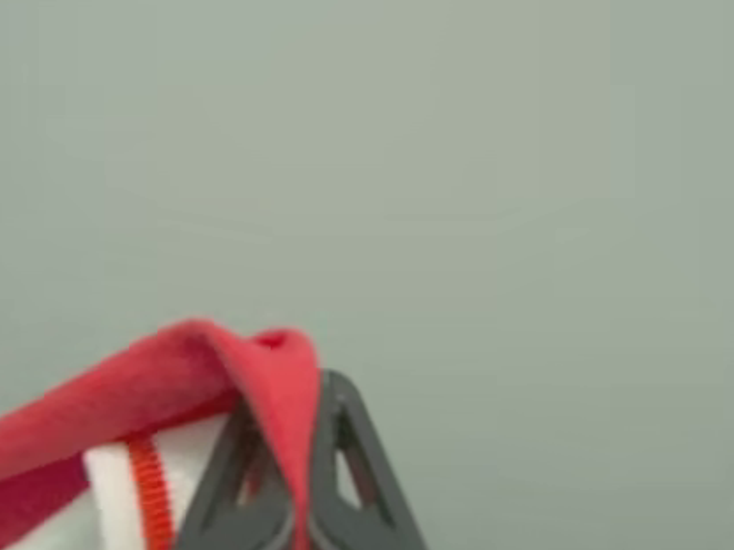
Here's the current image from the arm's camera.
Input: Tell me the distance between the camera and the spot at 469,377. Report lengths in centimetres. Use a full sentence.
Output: From where the picture was taken, the spot at 469,377 is about 62.5cm away.
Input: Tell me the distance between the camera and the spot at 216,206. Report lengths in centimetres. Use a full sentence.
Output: The distance from the camera to the spot at 216,206 is 61.3cm.
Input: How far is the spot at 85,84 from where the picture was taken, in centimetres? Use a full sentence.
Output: The photo places the spot at 85,84 at a depth of 59.5cm.
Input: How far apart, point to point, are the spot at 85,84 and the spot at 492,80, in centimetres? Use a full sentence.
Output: The real-world distance between the spot at 85,84 and the spot at 492,80 is approximately 27.5cm.
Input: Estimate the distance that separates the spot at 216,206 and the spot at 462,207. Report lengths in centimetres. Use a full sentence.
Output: The spot at 462,207 lies at a distance from the spot at 216,206 of about 17.2cm.
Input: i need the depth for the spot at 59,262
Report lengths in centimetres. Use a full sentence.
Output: Along the camera's viewing axis, the spot at 59,262 is 65.6cm out.
